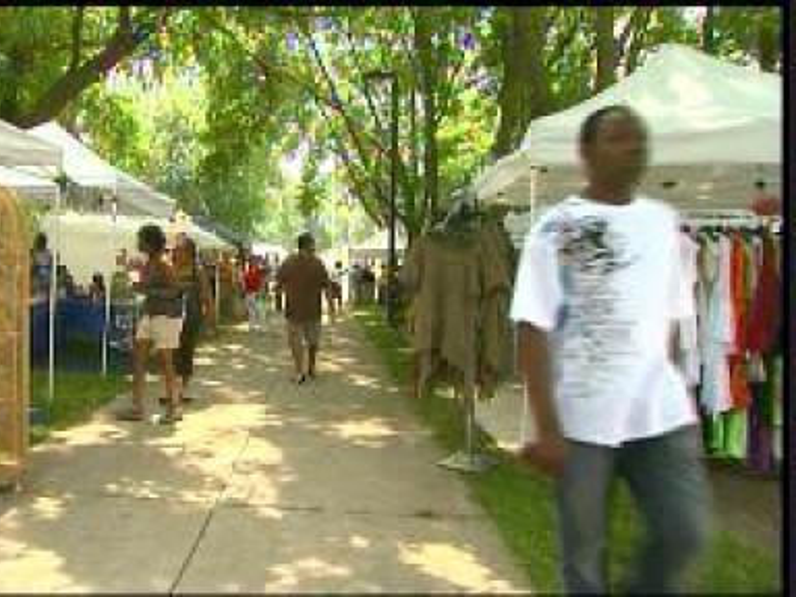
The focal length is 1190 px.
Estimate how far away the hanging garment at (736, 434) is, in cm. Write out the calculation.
Endpoints: (735, 410), (737, 459)
Real size ≈ 27.9 cm
Size in pixels = √((737 − 735)² + (459 − 410)²) = 49 px
Distance = focal length × real size / size in pixels = 1190 × 27.9 / 49 = 677.6 cm
